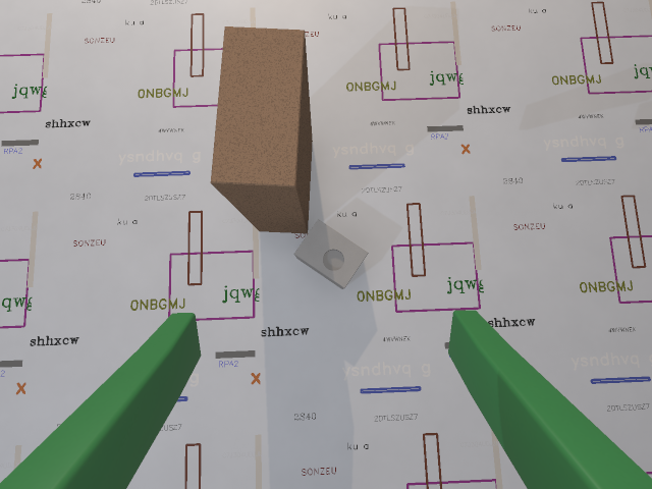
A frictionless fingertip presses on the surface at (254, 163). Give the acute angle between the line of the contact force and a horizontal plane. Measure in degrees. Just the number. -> 90
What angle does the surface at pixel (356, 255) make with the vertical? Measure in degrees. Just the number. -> 90
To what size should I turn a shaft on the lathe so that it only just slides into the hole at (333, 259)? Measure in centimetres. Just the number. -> 2
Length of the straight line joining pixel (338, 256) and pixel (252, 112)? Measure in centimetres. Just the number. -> 17
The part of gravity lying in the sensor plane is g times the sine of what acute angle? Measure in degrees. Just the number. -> 8
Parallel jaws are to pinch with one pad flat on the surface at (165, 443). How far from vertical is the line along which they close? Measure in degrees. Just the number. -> 0
